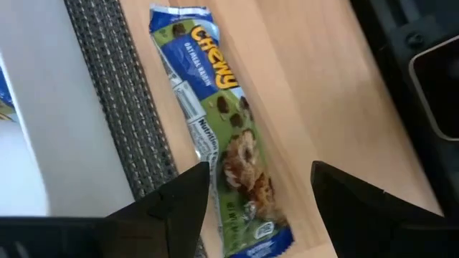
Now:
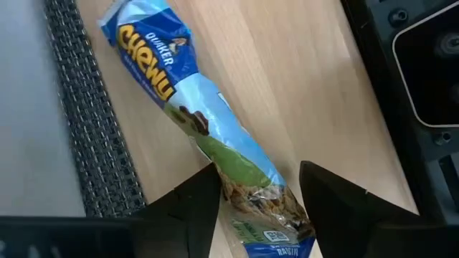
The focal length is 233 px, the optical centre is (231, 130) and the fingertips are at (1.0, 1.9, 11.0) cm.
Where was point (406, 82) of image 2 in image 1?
[426, 100]
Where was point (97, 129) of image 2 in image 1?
[142, 127]
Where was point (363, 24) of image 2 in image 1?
[382, 46]
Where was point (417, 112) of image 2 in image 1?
[439, 127]
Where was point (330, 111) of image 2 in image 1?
[352, 125]
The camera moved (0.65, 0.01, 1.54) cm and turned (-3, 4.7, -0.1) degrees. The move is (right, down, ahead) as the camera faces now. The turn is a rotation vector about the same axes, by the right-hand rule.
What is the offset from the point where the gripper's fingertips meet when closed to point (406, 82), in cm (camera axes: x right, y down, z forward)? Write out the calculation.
Match in image 1: (426, 100)
Lens distortion: small, but the point shifts too little to triangulate reliably
Estimated depth: about 10.8 cm
Right of the camera = (x - centre x) * depth / focal length = (406 - 231) * 10.8 / 233 = 8.1 cm
Down from the camera = (y - centre y) * depth / focal length = (82 - 130) * 10.8 / 233 = -2.2 cm
Offset = (right, down, depth) - fingertips = (8.1, -2.2, 10.8) - (1.0, 1.9, 11.0) = (7.1, -4.1, -0.2) cm
Between the fingers? no
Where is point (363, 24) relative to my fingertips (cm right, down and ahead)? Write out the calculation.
Match in image 1: (382, 46)
Lens distortion: small
Corrected for the turn = (382, 46) rotated by (3, -4.7, 0.1) degrees = (359, 37)
Shift in y = 37 - 24 = 13 px
Pixels from centre = 37 - 130 = -93 px
Depth = (focal length * move down - pixels from centre * move ahead) / shift = (233 * 0.01 - (-93) * 1.54) / 13 = (2.33 - (-143.22)) / 13 = 145.55 / 13 = 11.2 cm
Right of the camera: about 6.5 cm
Down from the camera: about -5.2 cm
Offset = (right, down, depth) - fingertips = (6.5, -5.2, 11.2) - (1.0, 1.9, 11.0) = (5.5, -7.1, 0.2) cm
Between the fingers? no
